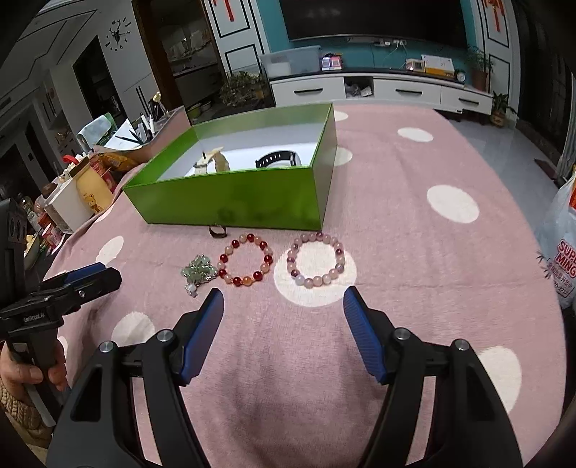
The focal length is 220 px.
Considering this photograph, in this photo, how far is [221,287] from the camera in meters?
0.197

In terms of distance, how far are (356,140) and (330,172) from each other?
0.445ft

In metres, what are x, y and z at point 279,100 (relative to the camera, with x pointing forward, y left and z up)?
(1.635, 0.045, 1.126)

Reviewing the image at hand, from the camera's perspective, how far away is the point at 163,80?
6.156ft

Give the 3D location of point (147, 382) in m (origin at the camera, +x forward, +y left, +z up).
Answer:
(0.047, 0.043, -0.046)

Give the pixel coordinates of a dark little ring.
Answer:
[217, 231]

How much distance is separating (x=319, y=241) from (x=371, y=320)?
13.3 centimetres

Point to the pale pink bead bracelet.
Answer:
[317, 259]

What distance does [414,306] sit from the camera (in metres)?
0.145

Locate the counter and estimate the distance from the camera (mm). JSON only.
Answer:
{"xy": [413, 252], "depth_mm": 178}

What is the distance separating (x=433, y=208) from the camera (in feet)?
0.675

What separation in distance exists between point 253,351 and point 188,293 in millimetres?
91

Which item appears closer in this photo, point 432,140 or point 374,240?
point 374,240

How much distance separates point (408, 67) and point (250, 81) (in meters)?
1.428

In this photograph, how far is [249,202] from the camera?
0.697 ft

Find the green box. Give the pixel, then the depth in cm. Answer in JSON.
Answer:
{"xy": [230, 201], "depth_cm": 21.9}

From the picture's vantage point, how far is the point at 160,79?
1829mm

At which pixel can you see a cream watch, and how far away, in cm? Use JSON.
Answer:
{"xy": [221, 163], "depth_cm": 30.2}

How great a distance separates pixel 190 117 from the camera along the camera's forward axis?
2664 mm

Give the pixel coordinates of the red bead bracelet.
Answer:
(246, 259)

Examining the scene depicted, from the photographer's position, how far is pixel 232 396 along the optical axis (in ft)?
0.416

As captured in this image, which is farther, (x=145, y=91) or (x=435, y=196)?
(x=145, y=91)

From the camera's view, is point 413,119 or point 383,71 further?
point 383,71
